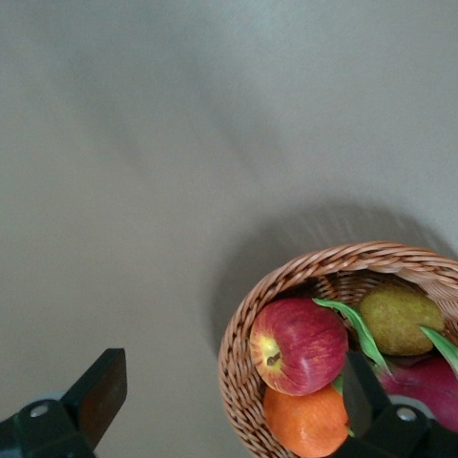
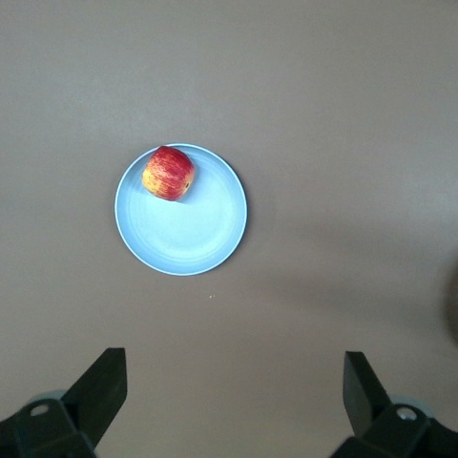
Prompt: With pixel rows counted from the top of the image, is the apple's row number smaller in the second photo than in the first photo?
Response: yes

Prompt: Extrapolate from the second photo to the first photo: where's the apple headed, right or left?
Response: right

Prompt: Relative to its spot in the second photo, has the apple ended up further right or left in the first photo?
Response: right

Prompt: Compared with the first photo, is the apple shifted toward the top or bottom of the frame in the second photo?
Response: top

